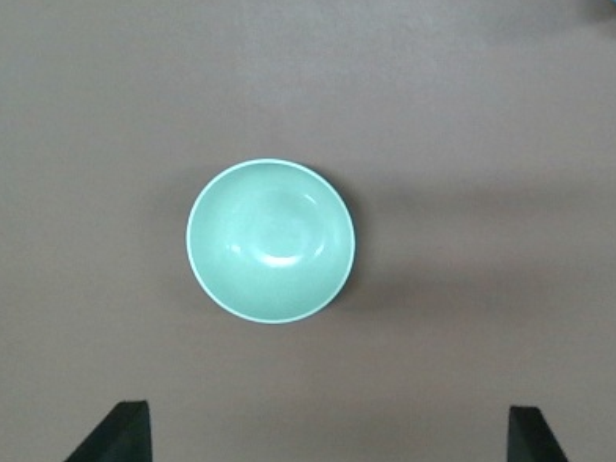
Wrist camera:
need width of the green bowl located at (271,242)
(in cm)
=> 13.6
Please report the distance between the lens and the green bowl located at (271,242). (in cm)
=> 53.7
